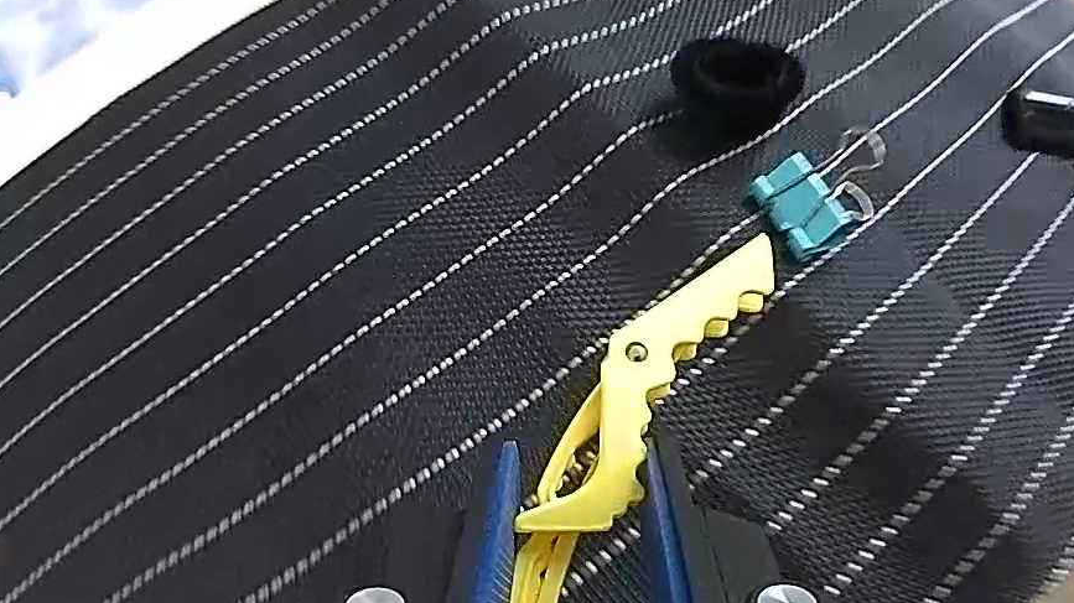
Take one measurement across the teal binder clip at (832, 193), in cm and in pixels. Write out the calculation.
True size ≈ 2.2 cm
Edges: (808, 157), (853, 226)
Size in the image = sqrt((853 - 808)^2 + (226 - 157)^2) = 82 px
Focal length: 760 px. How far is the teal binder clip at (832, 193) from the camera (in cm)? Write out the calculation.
Distance = focal length * true size / size in the image = 760 * 2.2 / 82 = 20.4 cm
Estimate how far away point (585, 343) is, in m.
0.184
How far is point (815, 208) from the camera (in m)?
0.189
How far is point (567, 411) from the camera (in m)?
0.176
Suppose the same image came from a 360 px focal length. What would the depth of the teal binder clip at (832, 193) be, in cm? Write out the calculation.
Distance = focal length * true size / size in the image = 360 * 2.2 / 82 = 9.7 cm
